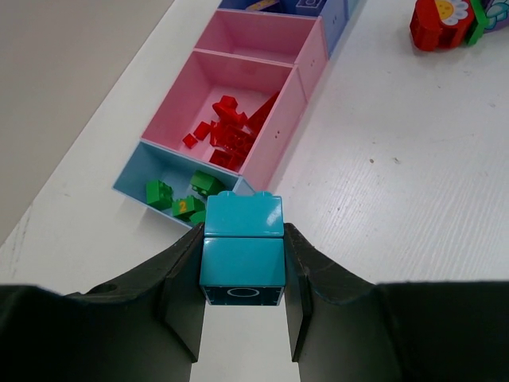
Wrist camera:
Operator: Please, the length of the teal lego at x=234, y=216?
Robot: 3.0 cm
